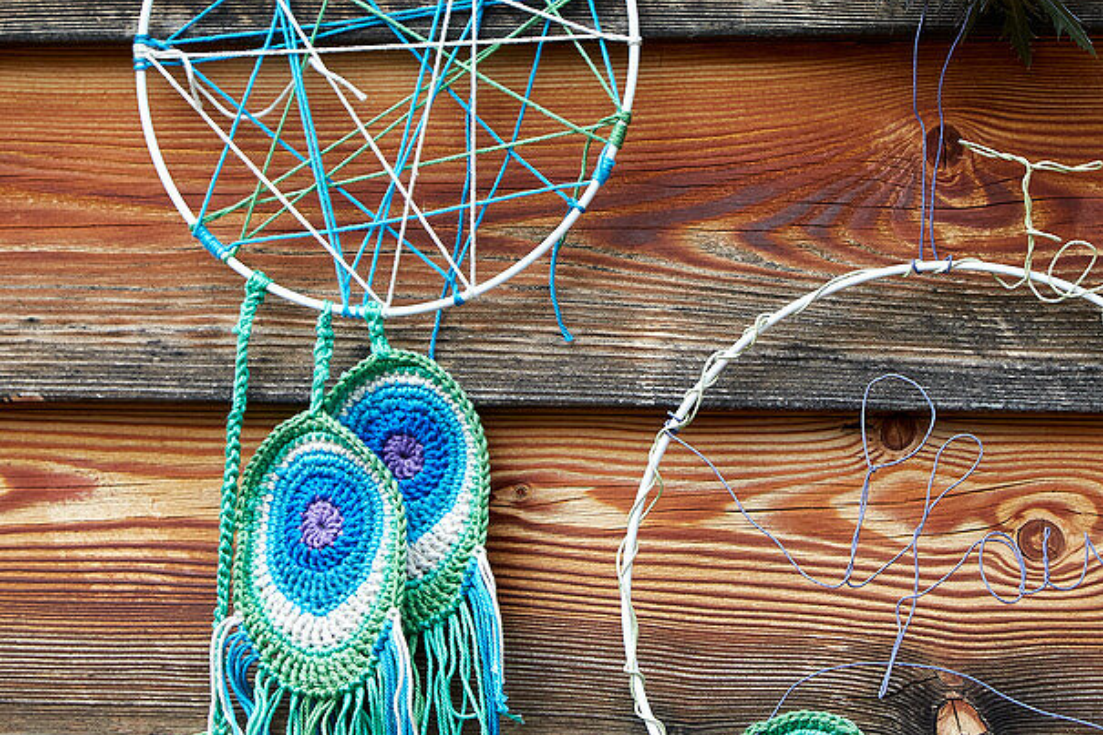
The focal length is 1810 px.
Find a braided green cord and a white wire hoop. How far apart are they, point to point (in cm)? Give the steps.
Braided green cord: at (234, 438), depth ~ 69.9 cm
White wire hoop: at (1058, 294), depth ~ 71.4 cm
Difference in the image plane ~ 32.6 cm
Depth difference = 71.4 - 69.9 = 1.5 cm
Straight-line distance = sqrt(difference in the image plane**2 + depth difference**2) = sqrt(32.6**2 + 1.5**2) = 32.6 cm
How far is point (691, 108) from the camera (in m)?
0.735
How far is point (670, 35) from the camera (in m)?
0.729
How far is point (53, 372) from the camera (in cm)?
74.8
